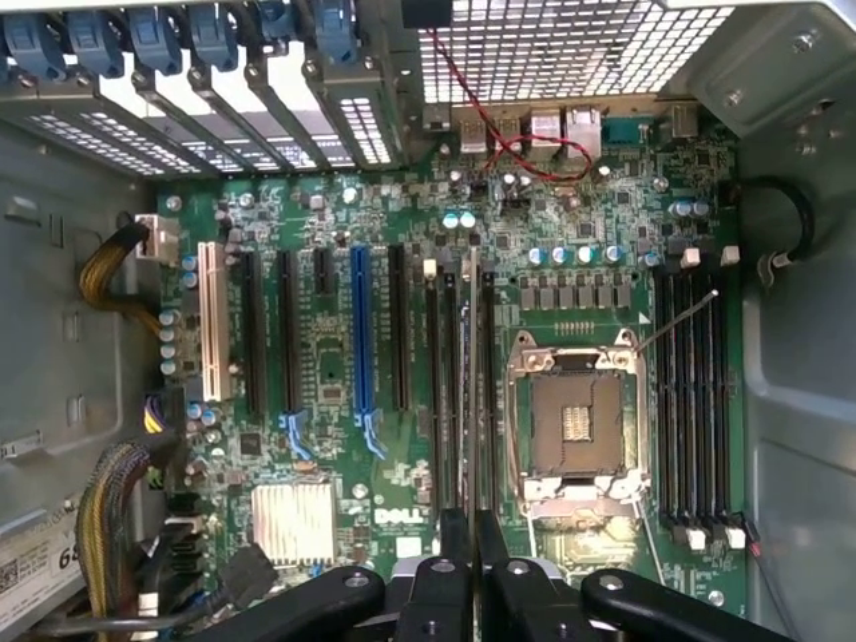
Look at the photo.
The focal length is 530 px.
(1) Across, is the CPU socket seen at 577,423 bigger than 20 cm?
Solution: no
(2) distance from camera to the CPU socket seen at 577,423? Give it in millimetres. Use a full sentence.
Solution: From the viewpoint of this photo, the CPU socket seen at 577,423 is 289 mm away.
